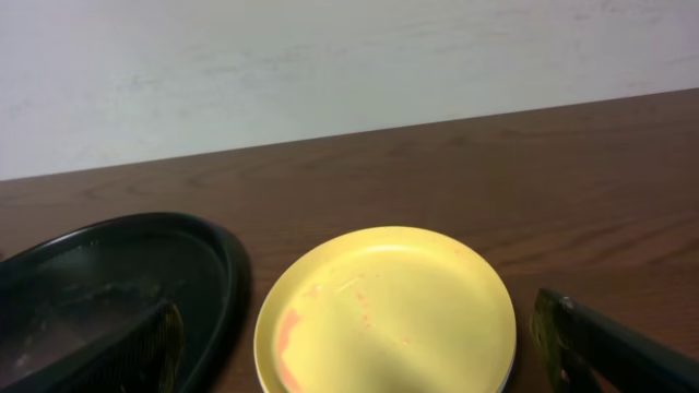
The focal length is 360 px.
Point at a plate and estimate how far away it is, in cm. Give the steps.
Location: (387, 317)
Edges: (261, 310), (512, 310)
Size in pixels = 512 - 261 = 251 px
True size ≈ 18.8 cm
Distance from the camera = focal length × true size / size in pixels = 360 × 18.8 / 251 = 27.0 cm
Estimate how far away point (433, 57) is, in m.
0.54
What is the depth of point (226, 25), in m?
0.54
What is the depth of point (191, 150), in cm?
65.8
